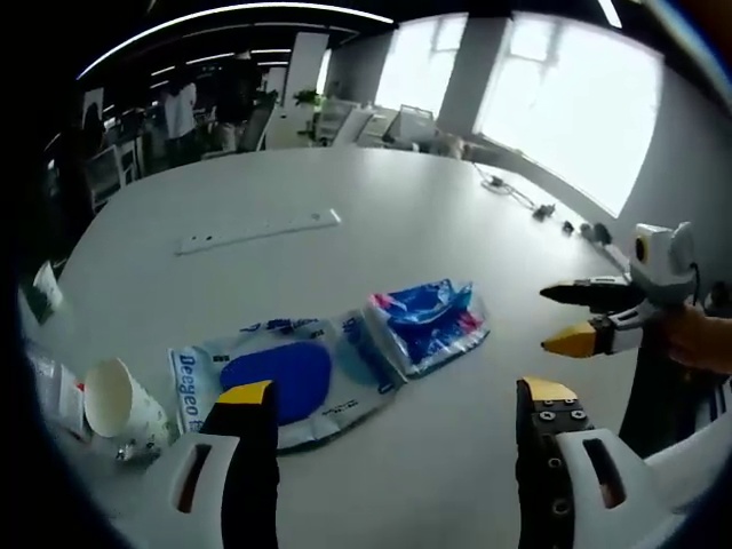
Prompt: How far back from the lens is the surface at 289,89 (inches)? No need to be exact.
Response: 135 inches

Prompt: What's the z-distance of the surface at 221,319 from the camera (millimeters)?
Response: 227 millimeters

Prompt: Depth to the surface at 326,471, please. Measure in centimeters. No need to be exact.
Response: 15 centimeters

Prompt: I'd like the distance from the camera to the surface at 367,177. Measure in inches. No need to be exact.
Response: 25 inches

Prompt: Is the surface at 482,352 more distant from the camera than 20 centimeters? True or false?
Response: true

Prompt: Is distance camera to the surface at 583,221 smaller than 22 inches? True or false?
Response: false

